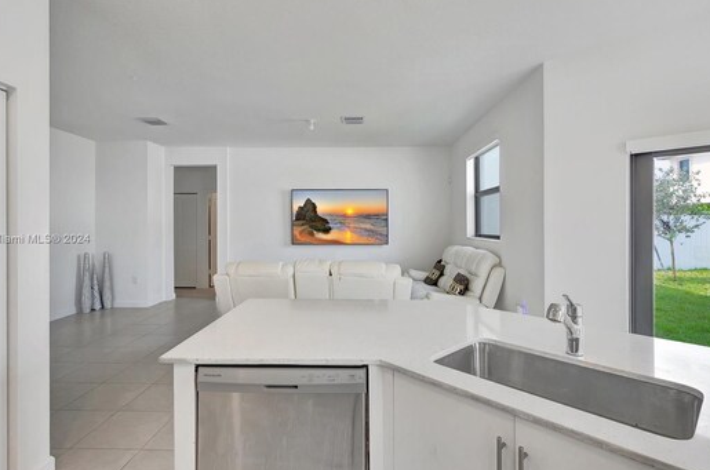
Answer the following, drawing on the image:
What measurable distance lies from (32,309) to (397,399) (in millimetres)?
1807

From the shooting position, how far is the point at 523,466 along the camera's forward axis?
0.91 metres

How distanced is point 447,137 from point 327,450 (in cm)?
516

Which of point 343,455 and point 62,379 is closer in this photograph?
point 343,455

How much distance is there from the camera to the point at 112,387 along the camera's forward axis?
2.96 metres

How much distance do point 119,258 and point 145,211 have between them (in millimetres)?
842

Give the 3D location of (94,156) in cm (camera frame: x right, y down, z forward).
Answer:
(-398, -120, 581)

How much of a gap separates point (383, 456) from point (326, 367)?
0.36m

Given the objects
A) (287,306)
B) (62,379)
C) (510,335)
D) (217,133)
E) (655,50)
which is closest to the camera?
(510,335)

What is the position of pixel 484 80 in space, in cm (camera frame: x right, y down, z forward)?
(117, -139, 346)

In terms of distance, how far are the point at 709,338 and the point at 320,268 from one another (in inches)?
114

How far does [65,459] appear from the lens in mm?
2074

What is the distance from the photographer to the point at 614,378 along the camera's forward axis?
115 centimetres

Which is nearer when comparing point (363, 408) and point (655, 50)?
point (363, 408)

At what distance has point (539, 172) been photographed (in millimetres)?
3086

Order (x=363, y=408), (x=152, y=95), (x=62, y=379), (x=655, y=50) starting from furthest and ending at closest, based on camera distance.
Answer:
(x=152, y=95) > (x=62, y=379) > (x=655, y=50) > (x=363, y=408)

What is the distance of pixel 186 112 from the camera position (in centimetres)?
440

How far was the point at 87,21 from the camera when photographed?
8.08 ft

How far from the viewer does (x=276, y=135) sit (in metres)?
5.54

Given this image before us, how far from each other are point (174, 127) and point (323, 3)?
3.56 meters

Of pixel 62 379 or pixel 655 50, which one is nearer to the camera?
pixel 655 50

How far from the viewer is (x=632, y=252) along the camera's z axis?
2.77 metres

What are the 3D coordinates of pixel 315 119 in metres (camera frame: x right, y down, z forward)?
(-0.49, -1.42, 4.69)
